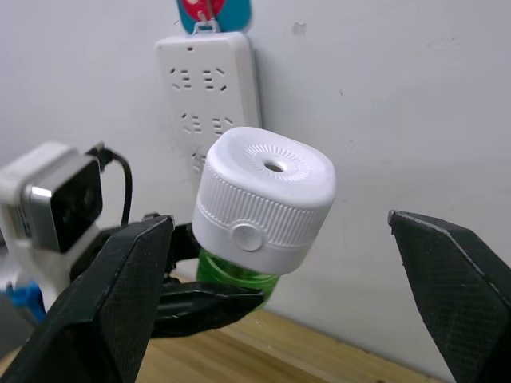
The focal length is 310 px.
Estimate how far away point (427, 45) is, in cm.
20.0
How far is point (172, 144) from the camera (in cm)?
35.9
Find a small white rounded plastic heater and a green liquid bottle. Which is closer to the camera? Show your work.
Small white rounded plastic heater: at (267, 195), depth ≈ 10.4 cm
Green liquid bottle: at (217, 270), depth ≈ 14.0 cm
Comparison: 10.4 < 14.0
Closer to the camera: small white rounded plastic heater
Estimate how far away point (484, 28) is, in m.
0.182
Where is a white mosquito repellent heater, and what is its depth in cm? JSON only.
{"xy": [206, 68], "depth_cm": 24.7}
